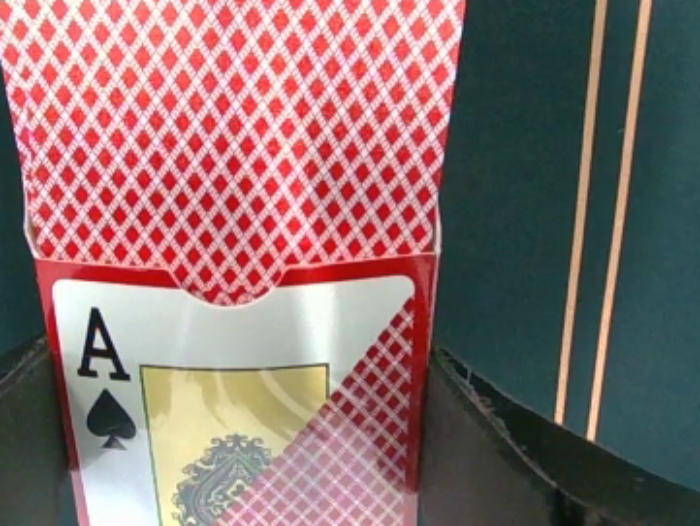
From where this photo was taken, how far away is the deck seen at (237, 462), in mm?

131 mm.

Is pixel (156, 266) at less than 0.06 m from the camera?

No.

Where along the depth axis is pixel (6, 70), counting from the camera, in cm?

10.8 cm.

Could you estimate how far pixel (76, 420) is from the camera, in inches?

5.0 in.

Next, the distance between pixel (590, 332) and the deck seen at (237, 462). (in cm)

7.5 cm.

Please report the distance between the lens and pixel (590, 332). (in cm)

15.8 cm.

